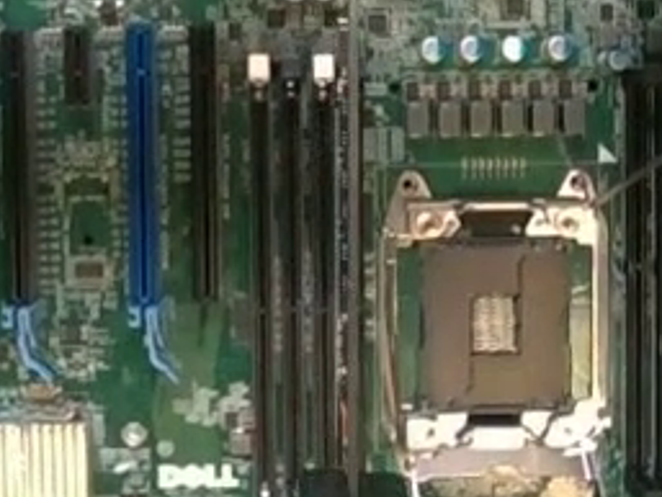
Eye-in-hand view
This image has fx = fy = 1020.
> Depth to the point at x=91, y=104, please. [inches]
It's about 12.8 inches away.
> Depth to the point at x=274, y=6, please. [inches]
13.0 inches from the camera.
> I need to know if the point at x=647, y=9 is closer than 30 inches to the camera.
yes
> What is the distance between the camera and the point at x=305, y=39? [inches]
It's roughly 13.1 inches from the lens.
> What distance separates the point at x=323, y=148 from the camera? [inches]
It's roughly 13.2 inches from the lens.
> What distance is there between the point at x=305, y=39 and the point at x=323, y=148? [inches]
About 1.4 inches, straight-line.
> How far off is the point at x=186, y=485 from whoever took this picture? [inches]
I'd say 13.9 inches.
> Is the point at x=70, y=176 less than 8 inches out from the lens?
no
